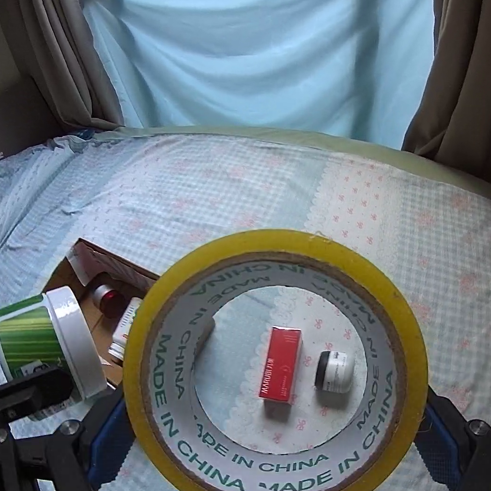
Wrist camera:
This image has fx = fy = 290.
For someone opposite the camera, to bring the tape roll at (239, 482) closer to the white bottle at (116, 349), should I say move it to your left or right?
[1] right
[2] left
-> 1
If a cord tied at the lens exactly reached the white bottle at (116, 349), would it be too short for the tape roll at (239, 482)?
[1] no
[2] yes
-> 1
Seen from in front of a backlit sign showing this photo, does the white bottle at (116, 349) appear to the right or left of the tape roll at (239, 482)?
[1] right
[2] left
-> 2
